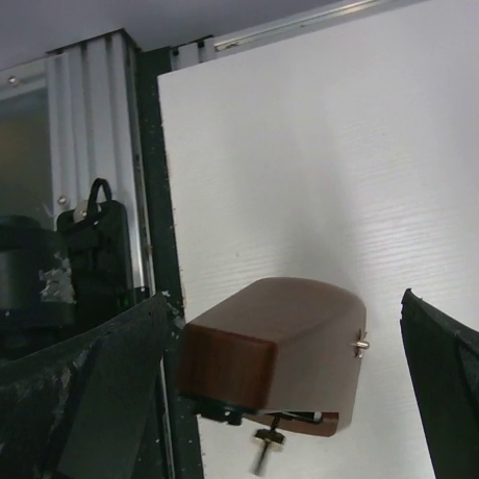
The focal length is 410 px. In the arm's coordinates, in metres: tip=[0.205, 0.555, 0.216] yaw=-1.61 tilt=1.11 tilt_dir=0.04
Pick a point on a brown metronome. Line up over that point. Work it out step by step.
Brown metronome: at (272, 356)
Going straight down, the gripper lands at: (298, 314)
Error right in the picture ~ -0.004 m
Error up in the picture ~ -0.018 m
Picture right, in the arm's axes = (cos(yaw), sin(yaw)) = (cos(-1.61), sin(-1.61)) = (-0.039, -0.999)
Picture up, in the arm's axes = (-sin(yaw), cos(yaw)) = (0.999, -0.039)
Move = error right * picture right + error up * picture up = -0.004 * (-0.039, -0.999) + (-0.018) * (0.999, -0.039) = (-0.018, 0.005) m
Target = tip + move = (0.205, 0.555) + (-0.018, 0.005) = (0.187, 0.560) m
Length of the move = sqrt((-0.018)**2 + 0.005**2) = 0.019 m
Lined up before moving (within 0.02 m)? 0.019 < 0.02, so yes
